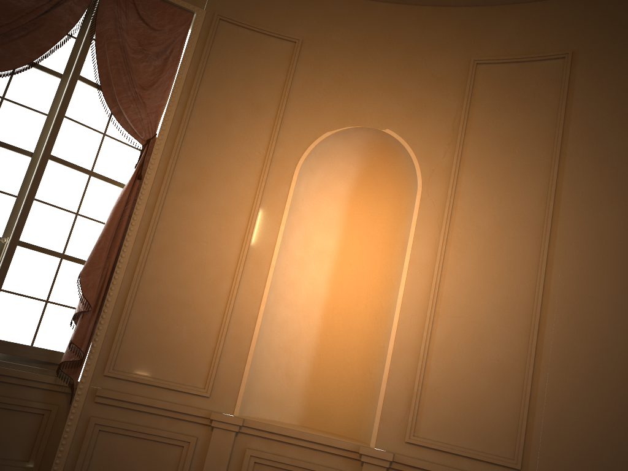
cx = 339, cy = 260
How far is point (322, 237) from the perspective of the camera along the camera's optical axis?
171 inches

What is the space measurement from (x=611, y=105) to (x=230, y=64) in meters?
2.72

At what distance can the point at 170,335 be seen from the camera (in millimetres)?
3704

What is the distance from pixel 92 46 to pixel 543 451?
13.3 feet

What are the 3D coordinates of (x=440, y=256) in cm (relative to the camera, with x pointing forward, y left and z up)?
(372, -69, 3)

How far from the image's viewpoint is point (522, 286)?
3471 mm

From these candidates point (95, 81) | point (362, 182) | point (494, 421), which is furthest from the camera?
point (362, 182)

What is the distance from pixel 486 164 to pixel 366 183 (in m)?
1.02

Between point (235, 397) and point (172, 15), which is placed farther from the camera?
point (172, 15)

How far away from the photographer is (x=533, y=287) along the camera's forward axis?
11.3 ft

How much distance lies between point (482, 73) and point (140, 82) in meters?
2.52

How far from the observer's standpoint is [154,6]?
13.4 ft

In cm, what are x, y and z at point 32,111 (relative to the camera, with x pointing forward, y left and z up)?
(378, 213, 104)

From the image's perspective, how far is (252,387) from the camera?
3819 mm

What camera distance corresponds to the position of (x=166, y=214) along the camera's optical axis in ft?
12.6

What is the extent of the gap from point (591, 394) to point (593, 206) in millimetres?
1153

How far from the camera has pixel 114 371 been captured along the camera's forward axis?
140 inches

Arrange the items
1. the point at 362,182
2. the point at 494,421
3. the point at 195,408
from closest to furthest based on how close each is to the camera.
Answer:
the point at 494,421 → the point at 195,408 → the point at 362,182

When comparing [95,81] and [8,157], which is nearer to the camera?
[8,157]

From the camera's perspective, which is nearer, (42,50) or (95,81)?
(42,50)

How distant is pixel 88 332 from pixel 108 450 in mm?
766

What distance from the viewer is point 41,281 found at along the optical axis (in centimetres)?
363

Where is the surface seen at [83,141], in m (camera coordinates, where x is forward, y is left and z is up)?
(3.85, 1.81, 0.84)
